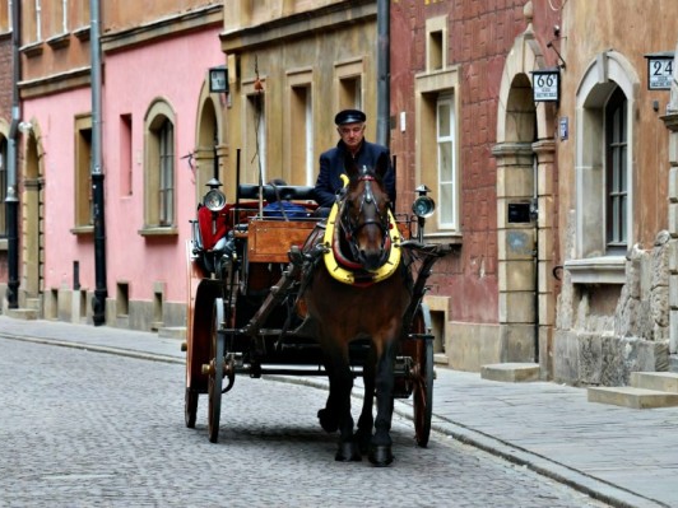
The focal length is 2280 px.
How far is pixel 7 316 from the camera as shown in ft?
153

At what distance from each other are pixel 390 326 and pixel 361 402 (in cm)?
578

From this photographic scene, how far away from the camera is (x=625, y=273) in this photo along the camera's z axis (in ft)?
72.9

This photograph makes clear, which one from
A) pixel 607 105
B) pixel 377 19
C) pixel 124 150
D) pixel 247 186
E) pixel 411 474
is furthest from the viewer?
pixel 124 150

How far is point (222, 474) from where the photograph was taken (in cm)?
1472

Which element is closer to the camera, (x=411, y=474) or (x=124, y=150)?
(x=411, y=474)

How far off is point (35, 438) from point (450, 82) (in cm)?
1121

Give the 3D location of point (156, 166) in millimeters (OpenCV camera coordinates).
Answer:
(-3187, -1532, 39823)

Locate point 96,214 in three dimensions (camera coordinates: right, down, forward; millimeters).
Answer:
(-4420, -719, 41609)

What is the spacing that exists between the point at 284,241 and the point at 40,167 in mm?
30050

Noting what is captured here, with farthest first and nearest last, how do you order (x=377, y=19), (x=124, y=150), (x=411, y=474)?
(x=124, y=150), (x=377, y=19), (x=411, y=474)

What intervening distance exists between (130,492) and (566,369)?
10.6 meters

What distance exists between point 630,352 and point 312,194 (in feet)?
16.8

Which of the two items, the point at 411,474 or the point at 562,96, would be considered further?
the point at 562,96

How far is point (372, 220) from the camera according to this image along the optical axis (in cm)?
1491

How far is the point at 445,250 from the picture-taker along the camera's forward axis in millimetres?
15693

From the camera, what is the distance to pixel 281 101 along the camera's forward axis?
3372 centimetres

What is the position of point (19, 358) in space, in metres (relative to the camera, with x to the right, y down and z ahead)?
(-4.25, 1.39, 30.45)

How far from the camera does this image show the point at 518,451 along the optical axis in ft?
52.9

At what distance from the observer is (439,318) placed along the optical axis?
28090 millimetres

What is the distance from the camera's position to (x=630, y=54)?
22.1m

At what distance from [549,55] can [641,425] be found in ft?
24.9

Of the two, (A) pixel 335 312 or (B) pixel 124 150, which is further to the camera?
(B) pixel 124 150
